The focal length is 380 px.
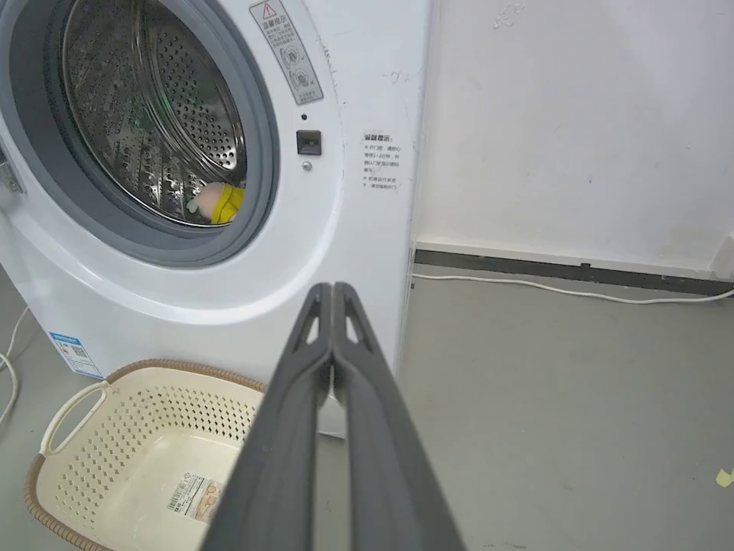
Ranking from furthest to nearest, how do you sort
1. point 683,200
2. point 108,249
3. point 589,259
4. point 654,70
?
point 589,259
point 683,200
point 654,70
point 108,249

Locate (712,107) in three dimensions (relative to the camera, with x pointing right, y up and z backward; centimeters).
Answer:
(62.3, 30.3, -71.3)

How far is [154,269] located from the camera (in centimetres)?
47.0

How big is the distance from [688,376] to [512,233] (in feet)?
1.398

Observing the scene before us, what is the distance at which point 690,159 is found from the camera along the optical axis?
768 millimetres

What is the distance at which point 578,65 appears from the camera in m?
0.709

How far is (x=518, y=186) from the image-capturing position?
860mm

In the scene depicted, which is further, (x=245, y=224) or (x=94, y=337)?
(x=94, y=337)

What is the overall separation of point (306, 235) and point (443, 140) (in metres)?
0.555

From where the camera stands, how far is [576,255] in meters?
0.926

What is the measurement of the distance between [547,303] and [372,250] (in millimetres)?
673

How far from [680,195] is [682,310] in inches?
10.12

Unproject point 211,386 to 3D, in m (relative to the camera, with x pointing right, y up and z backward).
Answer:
(-0.234, -0.166, -0.540)

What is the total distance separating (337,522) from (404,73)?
551 mm

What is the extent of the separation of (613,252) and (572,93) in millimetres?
377

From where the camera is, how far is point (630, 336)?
2.696ft

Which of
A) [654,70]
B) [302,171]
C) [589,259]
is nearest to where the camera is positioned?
[302,171]

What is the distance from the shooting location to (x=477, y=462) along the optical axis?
0.604m

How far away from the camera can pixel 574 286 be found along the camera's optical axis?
936mm

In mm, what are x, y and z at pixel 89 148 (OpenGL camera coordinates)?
(-386, 179, -472)

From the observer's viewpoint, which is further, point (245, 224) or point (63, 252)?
point (63, 252)

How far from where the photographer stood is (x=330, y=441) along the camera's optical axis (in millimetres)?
591

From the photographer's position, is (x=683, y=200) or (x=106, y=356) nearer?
(x=106, y=356)
